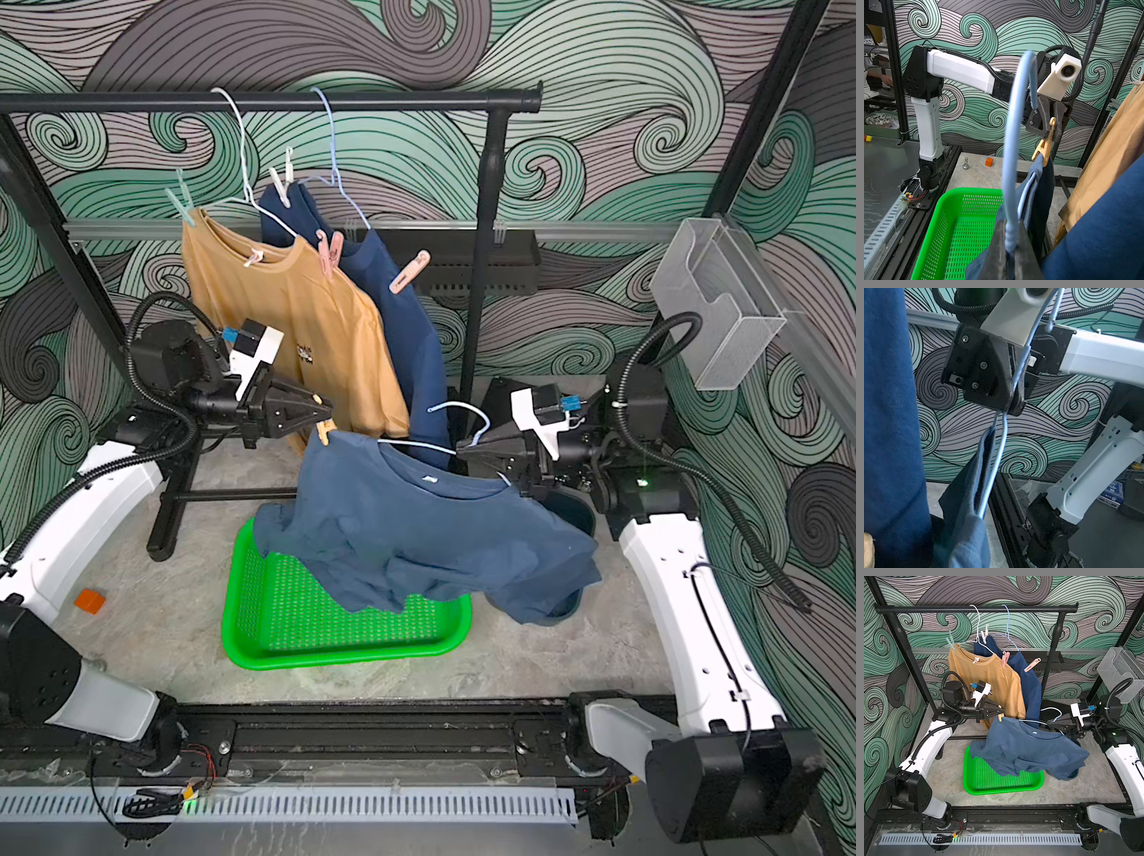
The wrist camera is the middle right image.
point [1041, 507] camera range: 60.2 centimeters
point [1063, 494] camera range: 57.5 centimeters
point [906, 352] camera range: 16.8 centimeters
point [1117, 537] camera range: 81.4 centimeters
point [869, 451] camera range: 17.2 centimeters
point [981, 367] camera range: 28.9 centimeters
